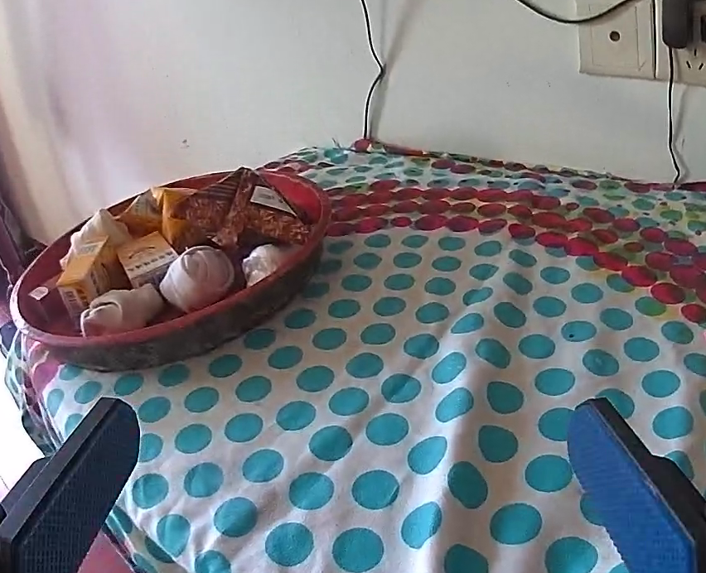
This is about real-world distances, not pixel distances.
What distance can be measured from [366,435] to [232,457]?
0.254ft

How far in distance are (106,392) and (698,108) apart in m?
0.59

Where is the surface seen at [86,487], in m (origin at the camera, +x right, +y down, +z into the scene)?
(-0.050, 0.039, 0.082)

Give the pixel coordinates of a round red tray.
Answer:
[318,219]

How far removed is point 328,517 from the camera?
233 mm

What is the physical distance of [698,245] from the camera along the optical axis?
36.7 centimetres

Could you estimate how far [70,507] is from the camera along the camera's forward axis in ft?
0.25

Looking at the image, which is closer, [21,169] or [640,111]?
[640,111]

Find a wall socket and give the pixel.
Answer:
(658, 41)

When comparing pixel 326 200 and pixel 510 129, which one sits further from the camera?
pixel 510 129

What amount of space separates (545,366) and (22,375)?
62.7 centimetres

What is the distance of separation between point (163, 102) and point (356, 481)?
90.4cm

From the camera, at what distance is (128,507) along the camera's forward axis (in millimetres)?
255

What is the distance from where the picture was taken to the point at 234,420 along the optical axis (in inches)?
11.82

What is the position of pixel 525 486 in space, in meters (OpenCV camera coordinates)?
(0.084, 0.099, 0.228)

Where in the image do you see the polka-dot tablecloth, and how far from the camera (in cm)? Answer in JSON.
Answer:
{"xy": [438, 356], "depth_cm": 32.0}

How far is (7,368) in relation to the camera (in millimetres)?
592

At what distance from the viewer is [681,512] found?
0.06 metres

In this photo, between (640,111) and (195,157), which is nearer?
(640,111)

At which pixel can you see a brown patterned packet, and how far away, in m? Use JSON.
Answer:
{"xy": [244, 203], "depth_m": 0.401}

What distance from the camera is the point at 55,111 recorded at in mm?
1269
